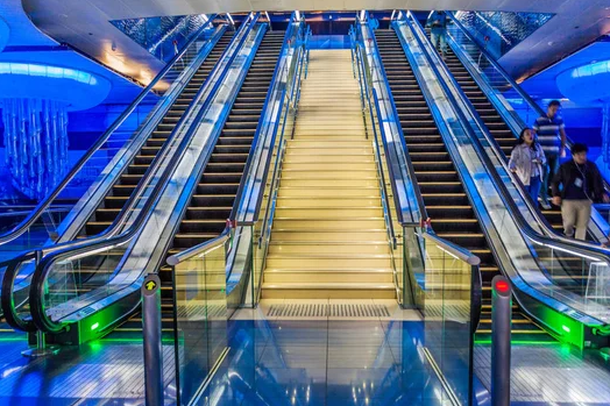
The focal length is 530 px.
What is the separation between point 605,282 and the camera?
14.1ft

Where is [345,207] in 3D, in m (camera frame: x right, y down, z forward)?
(0.62, 0.07, 8.12)

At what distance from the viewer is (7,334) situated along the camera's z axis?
5.14 m

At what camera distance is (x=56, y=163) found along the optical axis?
16.1m

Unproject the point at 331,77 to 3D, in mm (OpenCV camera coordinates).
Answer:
(760, -3635, 15324)

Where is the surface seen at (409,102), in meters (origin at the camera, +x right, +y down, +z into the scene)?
(2.25, -2.16, 11.38)

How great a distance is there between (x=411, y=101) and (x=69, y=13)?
6.95 metres

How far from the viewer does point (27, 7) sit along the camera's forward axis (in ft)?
29.7

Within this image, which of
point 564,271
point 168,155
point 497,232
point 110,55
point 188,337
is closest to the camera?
point 188,337

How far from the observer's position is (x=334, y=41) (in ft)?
64.2

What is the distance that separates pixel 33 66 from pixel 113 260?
839cm

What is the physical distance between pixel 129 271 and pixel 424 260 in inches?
133

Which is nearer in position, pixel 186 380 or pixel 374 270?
pixel 186 380

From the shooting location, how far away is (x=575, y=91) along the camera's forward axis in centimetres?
1265

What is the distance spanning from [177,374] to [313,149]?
738 centimetres

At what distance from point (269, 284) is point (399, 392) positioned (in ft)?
10.5

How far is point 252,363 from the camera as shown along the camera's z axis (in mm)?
4189

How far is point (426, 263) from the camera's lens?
5217 mm

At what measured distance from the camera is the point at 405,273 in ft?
20.2

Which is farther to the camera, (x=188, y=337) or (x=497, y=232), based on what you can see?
(x=497, y=232)

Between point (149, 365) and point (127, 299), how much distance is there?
2743mm

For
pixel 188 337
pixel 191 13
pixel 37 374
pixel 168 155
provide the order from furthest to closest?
pixel 191 13 → pixel 168 155 → pixel 37 374 → pixel 188 337

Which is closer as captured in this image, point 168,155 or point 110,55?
point 168,155
